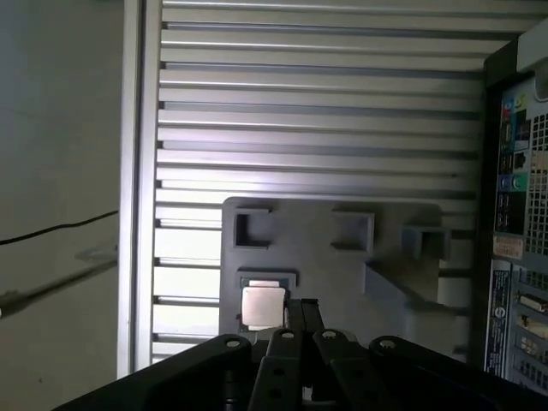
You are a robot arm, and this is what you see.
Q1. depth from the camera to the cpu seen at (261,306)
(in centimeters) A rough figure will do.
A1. 32 centimeters or so.

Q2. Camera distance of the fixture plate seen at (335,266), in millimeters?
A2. Estimated at 336 millimeters.

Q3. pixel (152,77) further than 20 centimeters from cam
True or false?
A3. true

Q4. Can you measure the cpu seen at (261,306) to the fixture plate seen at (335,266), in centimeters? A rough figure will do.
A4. It comes to 8 centimeters.

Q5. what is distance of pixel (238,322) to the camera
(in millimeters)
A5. Maybe 334 millimeters.

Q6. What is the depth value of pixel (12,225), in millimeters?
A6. Around 1192 millimeters.

